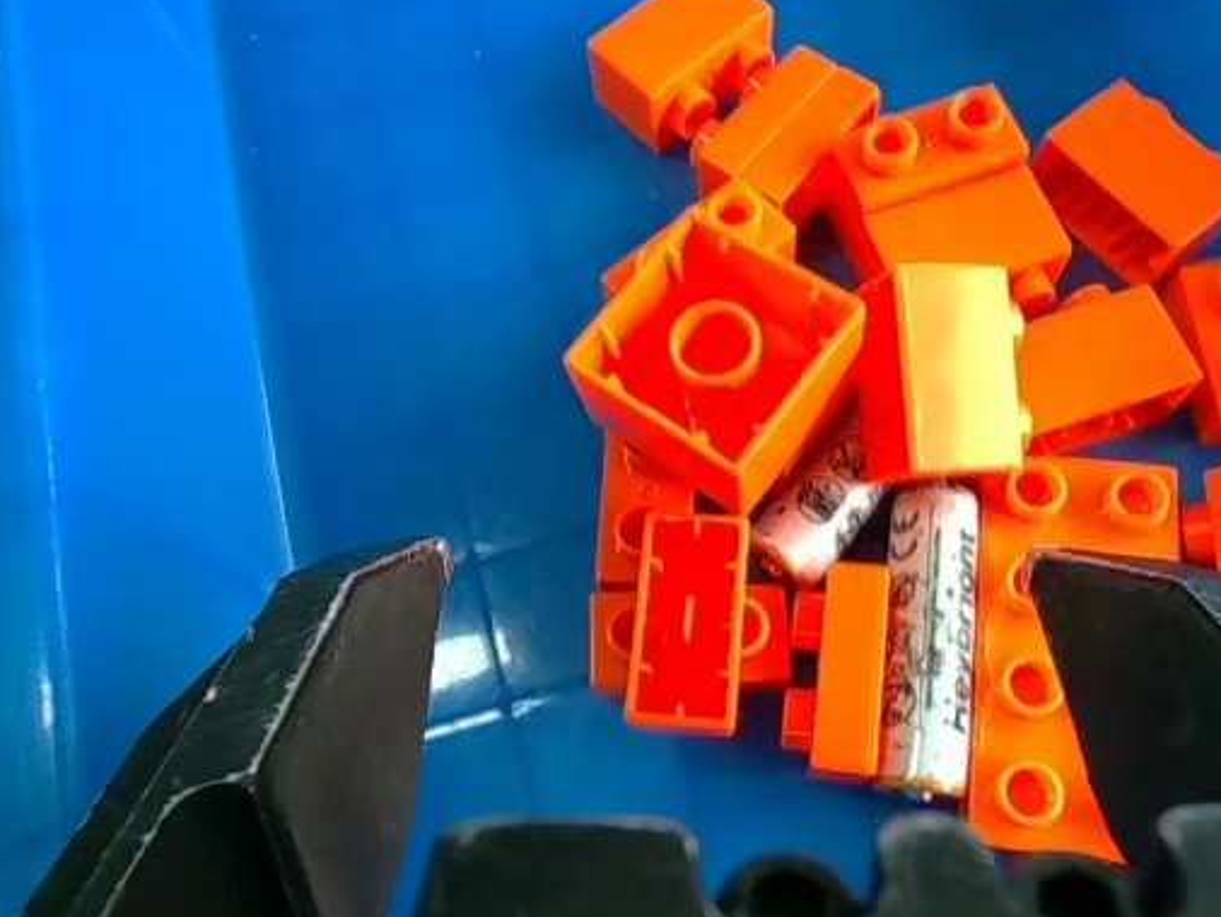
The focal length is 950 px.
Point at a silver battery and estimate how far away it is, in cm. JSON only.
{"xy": [935, 527], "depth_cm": 14.2}
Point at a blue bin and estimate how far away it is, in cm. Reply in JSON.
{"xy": [290, 225], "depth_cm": 18.4}
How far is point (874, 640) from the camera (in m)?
0.138
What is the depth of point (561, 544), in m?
0.158
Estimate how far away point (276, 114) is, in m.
0.193
